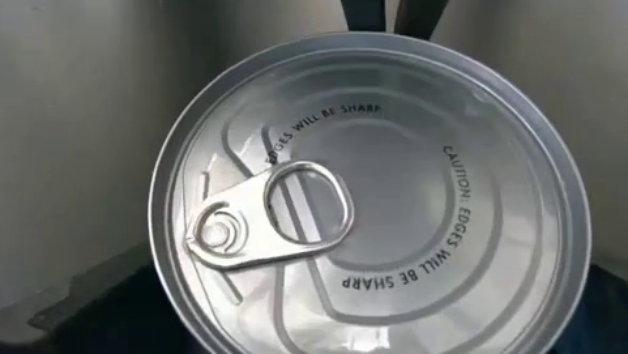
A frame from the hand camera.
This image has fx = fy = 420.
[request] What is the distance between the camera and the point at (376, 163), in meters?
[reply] 0.09 meters
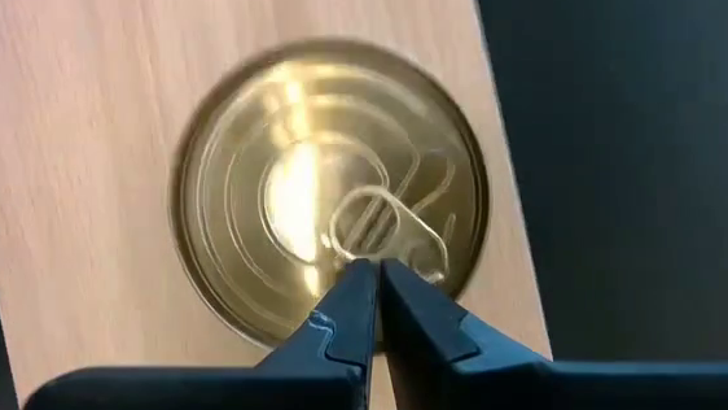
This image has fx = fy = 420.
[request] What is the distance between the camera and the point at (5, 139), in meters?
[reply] 0.16 meters
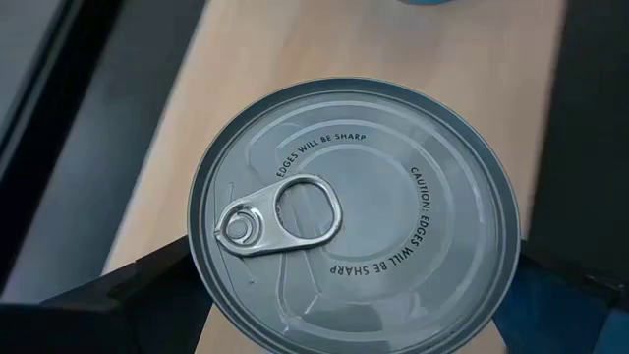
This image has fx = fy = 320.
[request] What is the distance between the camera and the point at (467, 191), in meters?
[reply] 0.08 meters
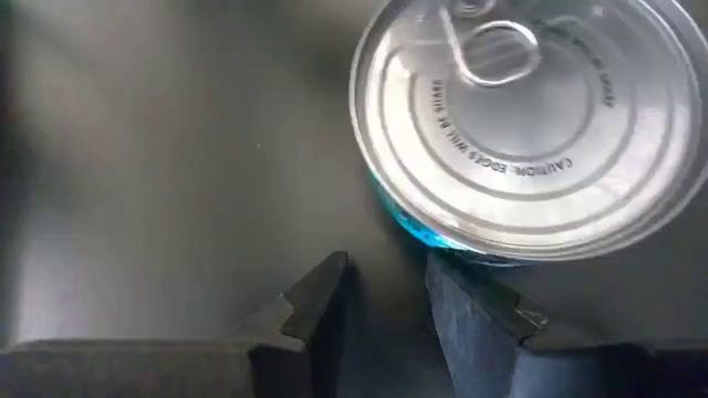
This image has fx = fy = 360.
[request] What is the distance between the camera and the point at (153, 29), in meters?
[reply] 0.13 meters
